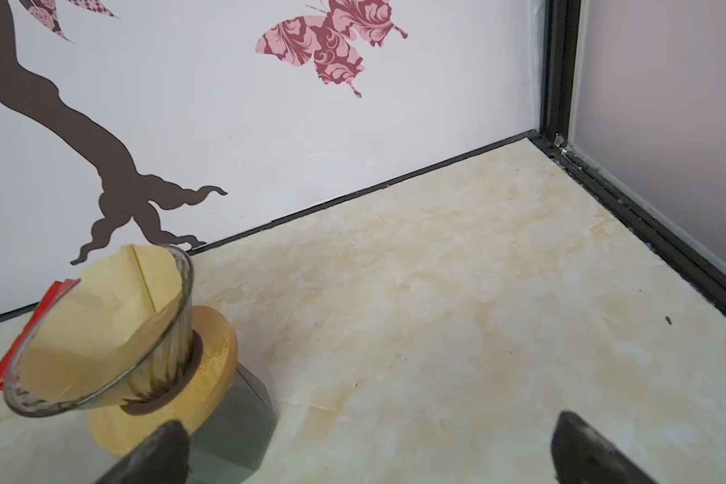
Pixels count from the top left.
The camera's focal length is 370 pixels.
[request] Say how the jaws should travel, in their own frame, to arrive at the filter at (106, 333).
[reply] 169 mm left, 83 mm down and 127 mm forward
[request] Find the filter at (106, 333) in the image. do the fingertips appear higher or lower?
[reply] lower
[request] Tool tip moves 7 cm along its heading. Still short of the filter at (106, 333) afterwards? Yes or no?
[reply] yes
